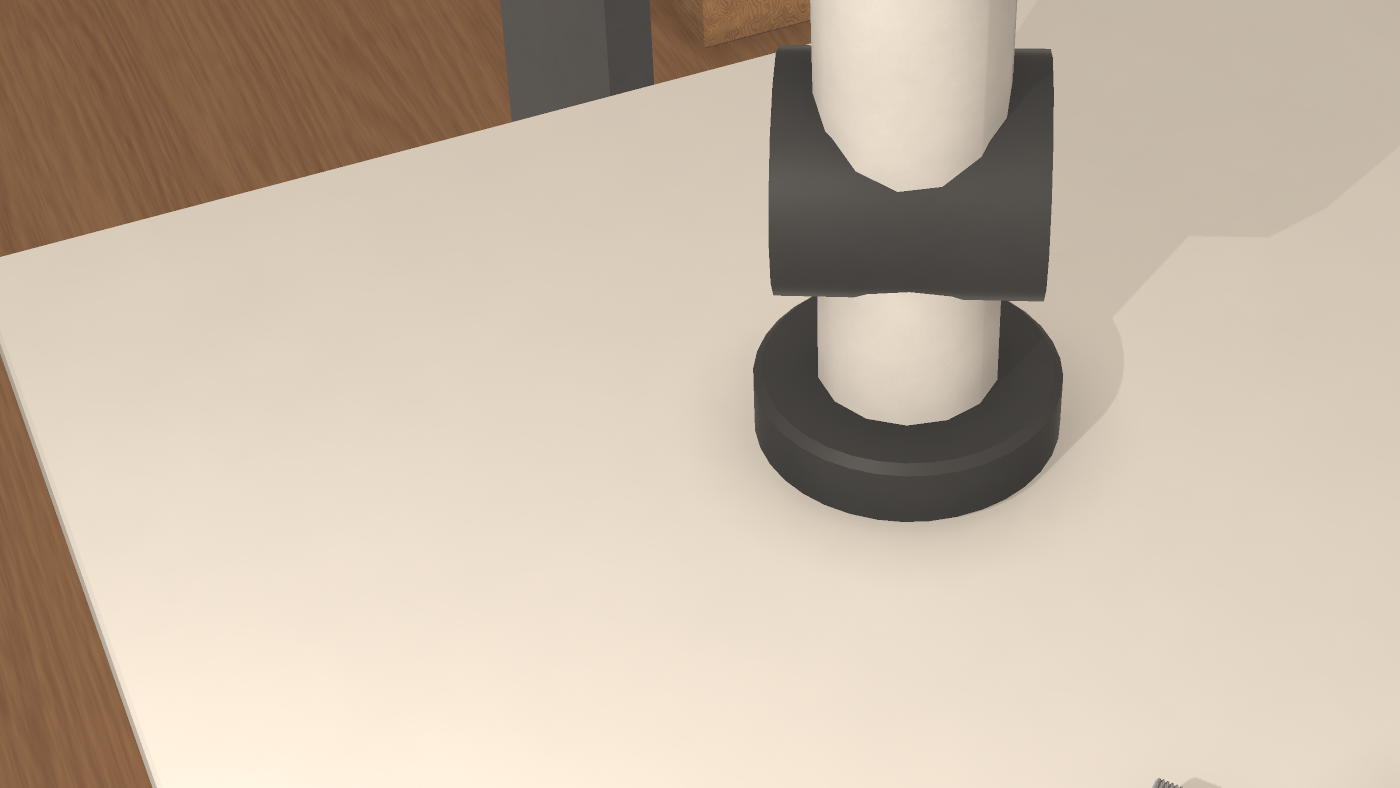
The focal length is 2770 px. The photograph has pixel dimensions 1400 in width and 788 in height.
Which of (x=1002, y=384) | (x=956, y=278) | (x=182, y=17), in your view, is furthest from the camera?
(x=182, y=17)

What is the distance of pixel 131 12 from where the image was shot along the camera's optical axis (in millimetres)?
3038

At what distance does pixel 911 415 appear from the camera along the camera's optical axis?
1.215m

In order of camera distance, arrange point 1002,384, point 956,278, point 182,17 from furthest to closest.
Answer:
point 182,17 → point 1002,384 → point 956,278

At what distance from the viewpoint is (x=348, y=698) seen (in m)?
1.154

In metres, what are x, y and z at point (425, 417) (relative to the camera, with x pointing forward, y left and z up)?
(1.287, 0.128, -0.011)

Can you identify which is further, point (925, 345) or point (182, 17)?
point (182, 17)

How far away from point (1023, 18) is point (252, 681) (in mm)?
609

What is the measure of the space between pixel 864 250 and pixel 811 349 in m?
0.126

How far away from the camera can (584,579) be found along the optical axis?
120.2cm

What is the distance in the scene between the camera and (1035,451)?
1.225m

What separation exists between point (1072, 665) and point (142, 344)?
1.577 feet

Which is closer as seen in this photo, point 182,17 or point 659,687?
point 659,687

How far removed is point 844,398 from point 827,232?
112 millimetres

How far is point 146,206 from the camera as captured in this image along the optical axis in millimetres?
2766

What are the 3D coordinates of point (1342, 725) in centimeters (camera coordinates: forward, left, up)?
(112.3, -26.1, -13.4)

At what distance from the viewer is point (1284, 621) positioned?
3.834ft

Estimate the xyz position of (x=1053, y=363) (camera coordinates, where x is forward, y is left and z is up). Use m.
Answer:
(1.247, -0.159, 0.014)

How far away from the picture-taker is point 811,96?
1138mm

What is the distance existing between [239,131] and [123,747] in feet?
2.785

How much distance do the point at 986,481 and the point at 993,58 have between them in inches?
8.31

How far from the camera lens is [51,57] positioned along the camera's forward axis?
297.5cm
